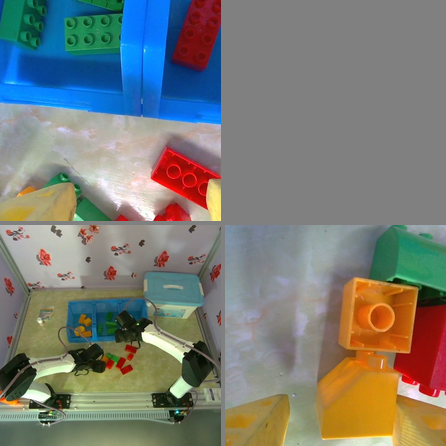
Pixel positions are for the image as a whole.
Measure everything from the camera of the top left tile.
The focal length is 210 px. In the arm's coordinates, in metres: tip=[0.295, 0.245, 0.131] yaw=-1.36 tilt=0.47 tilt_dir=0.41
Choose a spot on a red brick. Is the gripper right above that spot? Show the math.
Red brick: pixel (187, 175)
Spot straight below the gripper: (152, 149)
Offset right in the image ≈ 0.032 m
Offset up in the image ≈ -0.022 m
Image right, in the arm's axes = (cos(yaw), sin(yaw)) = (cos(-1.36), sin(-1.36)) = (0.209, -0.978)
Image up, in the arm's axes = (-sin(yaw), cos(yaw)) = (0.978, 0.209)
Move = offset right × image right + offset up × image up = 0.032 × (0.209, -0.978) + (-0.022) × (0.978, 0.209) = (-0.015, -0.036) m
New position = tip + move = (0.295, 0.245) + (-0.015, -0.036) = (0.280, 0.209) m
Length of the move = √((-0.015)² + (-0.036)²) = 0.039 m
Lined up (within 0.02 m)? 0.039 ≥ 0.02, so no
